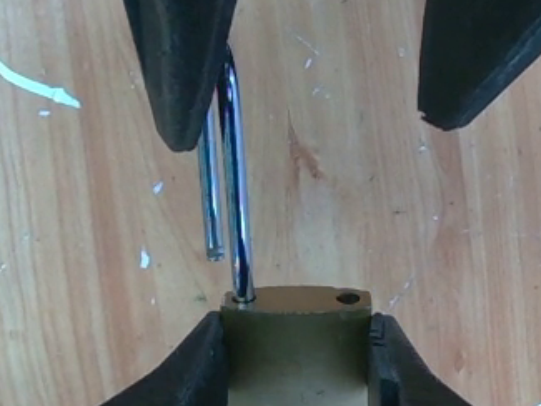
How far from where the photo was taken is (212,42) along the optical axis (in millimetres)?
104

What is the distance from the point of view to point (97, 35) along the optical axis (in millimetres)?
257

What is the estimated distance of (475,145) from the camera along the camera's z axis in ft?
0.987

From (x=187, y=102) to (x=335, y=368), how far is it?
0.059 metres

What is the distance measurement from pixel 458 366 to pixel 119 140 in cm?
16.9

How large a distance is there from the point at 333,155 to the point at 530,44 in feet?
0.529

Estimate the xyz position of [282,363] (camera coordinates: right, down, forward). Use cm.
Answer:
(0.2, 3.1, 13.9)

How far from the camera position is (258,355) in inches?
5.49

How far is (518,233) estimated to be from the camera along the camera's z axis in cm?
30.9

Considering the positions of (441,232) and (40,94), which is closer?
(40,94)

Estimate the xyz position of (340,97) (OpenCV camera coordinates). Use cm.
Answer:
(2.8, -4.1, 28.3)

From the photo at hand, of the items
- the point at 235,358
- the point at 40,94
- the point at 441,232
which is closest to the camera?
the point at 235,358

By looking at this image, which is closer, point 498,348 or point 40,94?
point 40,94

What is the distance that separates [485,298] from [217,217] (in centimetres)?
19.4

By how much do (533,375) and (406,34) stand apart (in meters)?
0.162

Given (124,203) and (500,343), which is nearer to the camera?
(124,203)

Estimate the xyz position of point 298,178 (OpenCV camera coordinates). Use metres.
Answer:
(0.012, -0.009, 0.279)

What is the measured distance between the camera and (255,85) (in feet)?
0.896

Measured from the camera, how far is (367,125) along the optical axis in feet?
0.940

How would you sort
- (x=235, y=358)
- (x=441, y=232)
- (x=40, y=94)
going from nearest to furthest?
1. (x=235, y=358)
2. (x=40, y=94)
3. (x=441, y=232)

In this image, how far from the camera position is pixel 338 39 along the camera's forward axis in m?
0.282

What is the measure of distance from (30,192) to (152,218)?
0.137ft

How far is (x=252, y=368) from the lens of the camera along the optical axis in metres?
0.141
